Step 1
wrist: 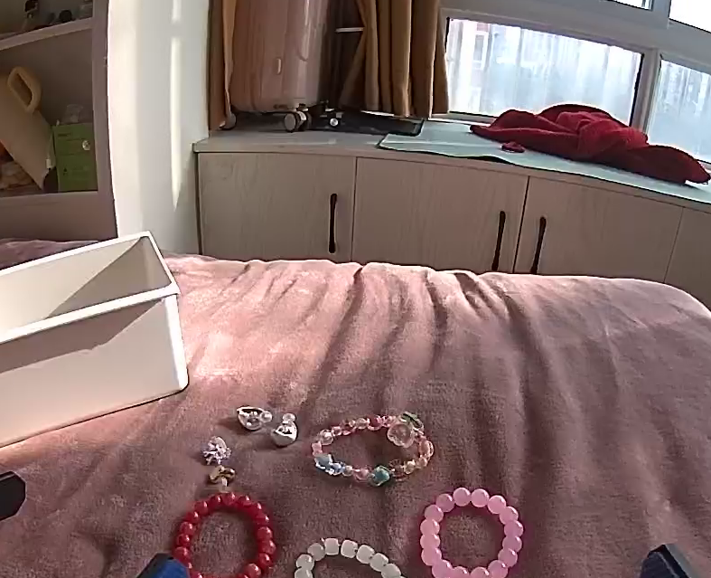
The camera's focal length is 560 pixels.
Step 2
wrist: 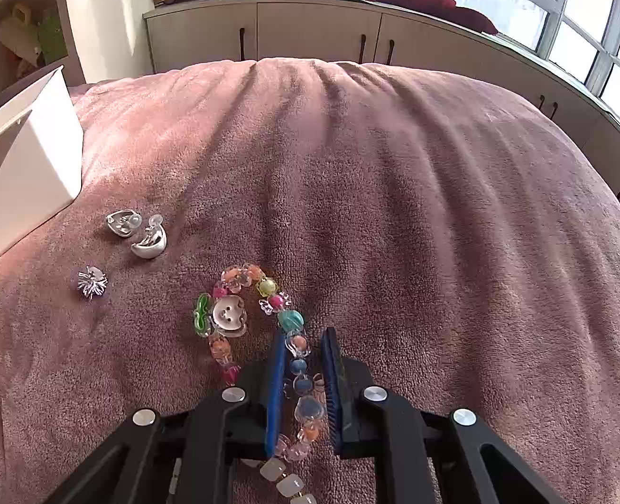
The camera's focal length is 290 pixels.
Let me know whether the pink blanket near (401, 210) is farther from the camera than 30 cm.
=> No
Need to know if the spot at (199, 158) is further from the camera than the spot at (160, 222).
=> Yes
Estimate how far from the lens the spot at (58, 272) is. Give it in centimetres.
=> Approx. 14.2 cm
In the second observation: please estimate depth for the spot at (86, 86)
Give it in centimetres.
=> Approx. 36.9 cm
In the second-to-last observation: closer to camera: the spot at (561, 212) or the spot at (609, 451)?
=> The spot at (609, 451)
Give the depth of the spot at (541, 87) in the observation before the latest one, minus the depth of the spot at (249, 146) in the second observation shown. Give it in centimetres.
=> 139.4 cm
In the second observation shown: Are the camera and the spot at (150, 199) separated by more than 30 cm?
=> No
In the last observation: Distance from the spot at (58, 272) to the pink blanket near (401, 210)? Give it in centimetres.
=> Approx. 22.8 cm
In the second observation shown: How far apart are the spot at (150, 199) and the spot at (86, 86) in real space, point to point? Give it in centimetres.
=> Approx. 46.4 cm
